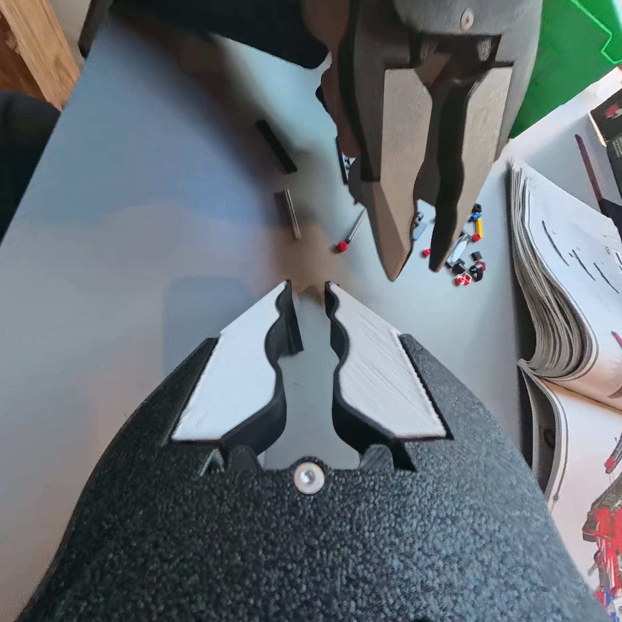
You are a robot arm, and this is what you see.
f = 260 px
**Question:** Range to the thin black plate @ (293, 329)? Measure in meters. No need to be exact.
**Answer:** 0.16

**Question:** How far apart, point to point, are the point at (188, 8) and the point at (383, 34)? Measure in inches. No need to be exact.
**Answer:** 7

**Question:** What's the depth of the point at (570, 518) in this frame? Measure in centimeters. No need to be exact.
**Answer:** 18

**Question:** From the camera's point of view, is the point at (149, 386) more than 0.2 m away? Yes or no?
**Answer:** no

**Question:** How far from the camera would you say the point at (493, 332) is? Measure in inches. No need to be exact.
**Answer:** 9

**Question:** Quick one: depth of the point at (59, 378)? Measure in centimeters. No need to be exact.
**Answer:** 12

